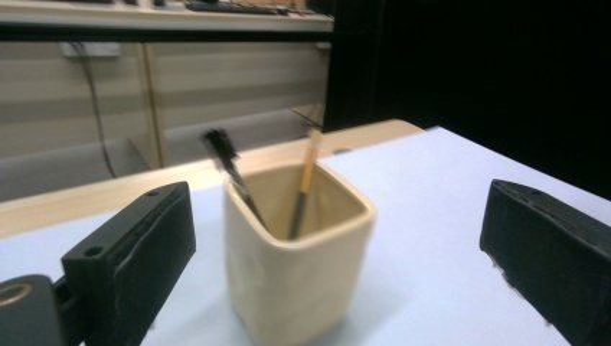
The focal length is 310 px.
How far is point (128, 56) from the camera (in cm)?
118.3
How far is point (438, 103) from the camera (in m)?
1.258
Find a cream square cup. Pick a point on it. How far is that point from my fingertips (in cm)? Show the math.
Where the fingertips would meet: pixel (332, 193), depth ≈ 11.4 cm
Cream square cup: pixel (291, 277), depth ≈ 17.6 cm
Forward = object depth - fingertip depth = 17.6 - 11.4 = 6.2 cm
Right of the fingertips ≈ -1.8 cm
Down from the fingertips ≈ 5.1 cm
Distance = sqrt(forward^2 + right^2 + down^2) = sqrt(6.2^2 + (-1.8)^2 + 5.1^2) = 8.2 cm
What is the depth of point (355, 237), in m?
0.191
